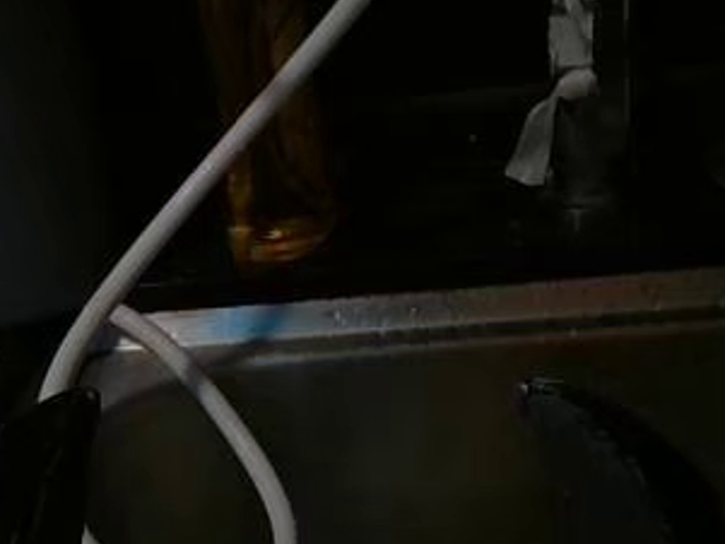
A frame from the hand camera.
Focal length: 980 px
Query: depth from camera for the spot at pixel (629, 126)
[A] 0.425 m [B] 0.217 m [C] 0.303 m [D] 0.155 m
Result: A
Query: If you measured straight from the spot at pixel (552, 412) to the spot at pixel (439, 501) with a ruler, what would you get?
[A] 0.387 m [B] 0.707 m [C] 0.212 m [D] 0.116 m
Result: A
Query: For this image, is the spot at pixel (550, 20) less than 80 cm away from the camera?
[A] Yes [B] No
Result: A
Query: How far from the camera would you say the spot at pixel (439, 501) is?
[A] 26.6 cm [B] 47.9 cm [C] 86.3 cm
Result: B
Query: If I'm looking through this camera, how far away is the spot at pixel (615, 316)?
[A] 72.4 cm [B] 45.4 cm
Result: B
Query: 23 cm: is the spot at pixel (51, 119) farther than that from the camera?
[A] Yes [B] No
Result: A
